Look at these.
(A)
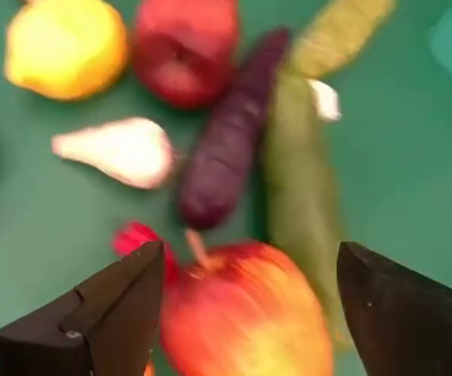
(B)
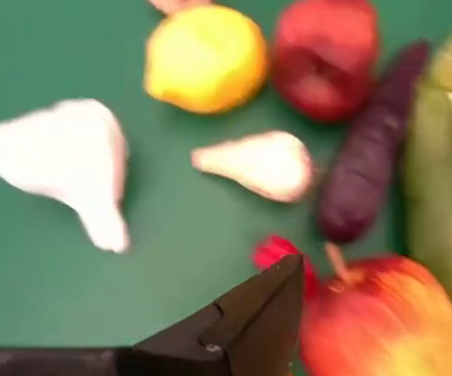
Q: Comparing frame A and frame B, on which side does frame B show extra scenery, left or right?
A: left
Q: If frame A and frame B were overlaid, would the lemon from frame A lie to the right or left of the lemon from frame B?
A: left
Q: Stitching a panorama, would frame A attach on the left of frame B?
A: no
